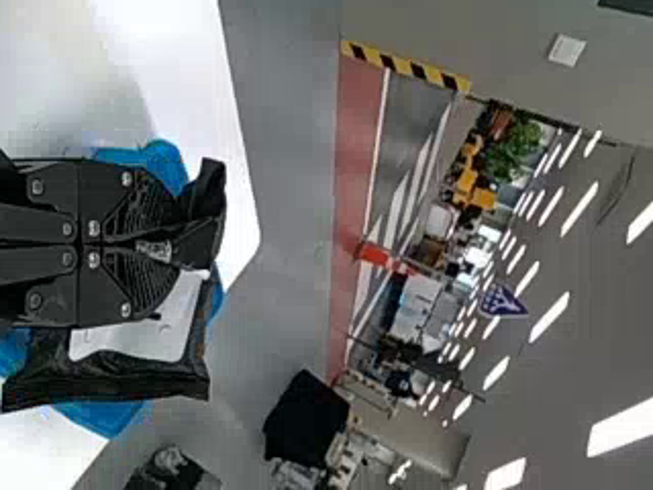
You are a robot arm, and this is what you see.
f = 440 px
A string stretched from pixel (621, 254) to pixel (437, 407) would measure 4.53 meters.
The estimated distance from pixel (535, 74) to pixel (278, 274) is 2.08 meters.
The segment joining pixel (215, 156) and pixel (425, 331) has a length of 8.75 meters.
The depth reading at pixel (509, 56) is 2.16 meters.
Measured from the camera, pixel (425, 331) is 8.89 meters away.
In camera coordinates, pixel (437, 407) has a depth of 7.98 meters.
